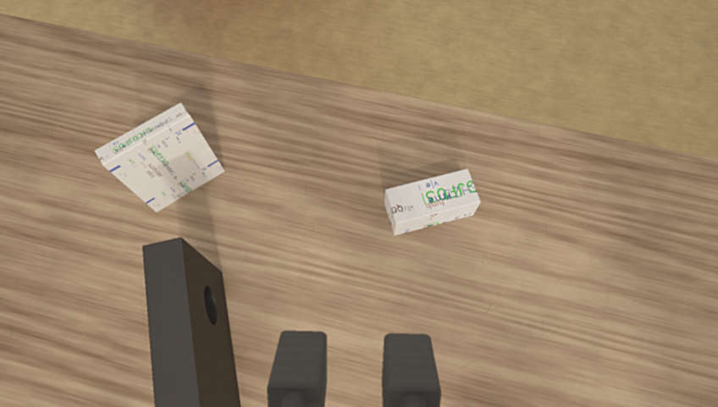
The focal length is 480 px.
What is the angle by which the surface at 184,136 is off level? 90 degrees
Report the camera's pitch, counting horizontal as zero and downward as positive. 68 degrees
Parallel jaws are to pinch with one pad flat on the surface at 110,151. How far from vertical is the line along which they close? 0 degrees
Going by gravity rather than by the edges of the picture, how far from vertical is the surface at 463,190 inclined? 90 degrees
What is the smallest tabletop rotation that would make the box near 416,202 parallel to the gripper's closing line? 16 degrees
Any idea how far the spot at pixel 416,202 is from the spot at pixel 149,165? 26.6 cm
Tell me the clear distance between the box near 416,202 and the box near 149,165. 18.7 cm
